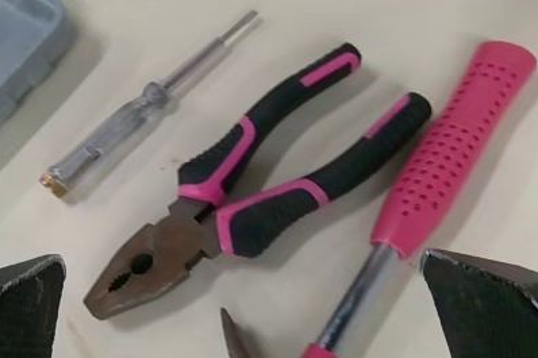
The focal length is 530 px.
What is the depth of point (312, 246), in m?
0.198
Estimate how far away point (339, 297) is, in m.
0.192
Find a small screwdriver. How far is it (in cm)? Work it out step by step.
Pixel: (62, 176)
Opposite edges: (51, 191), (257, 16)
Apparent size = sqrt((257 - 51)^2 + (191 - 16)^2) = 270 px
Physical size: about 12.7 cm
Depth = focal length * physical size / apparent size = 530 * 12.7 / 270 = 24.9 cm
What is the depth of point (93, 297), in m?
0.201
